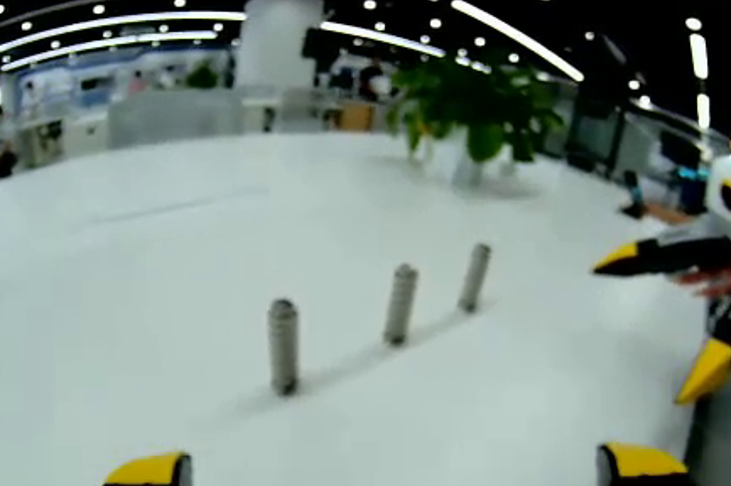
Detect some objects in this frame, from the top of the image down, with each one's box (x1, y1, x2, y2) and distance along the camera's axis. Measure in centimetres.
1. green potted plant: [387, 57, 564, 184]; 58.2 cm
2. green potted plant: [186, 61, 219, 89]; 223.0 cm
3. gray metal cylinder: [459, 243, 491, 312]; 27.7 cm
4. gray metal cylinder: [383, 263, 419, 346]; 24.0 cm
5. gray metal cylinder: [268, 299, 299, 395]; 16.5 cm

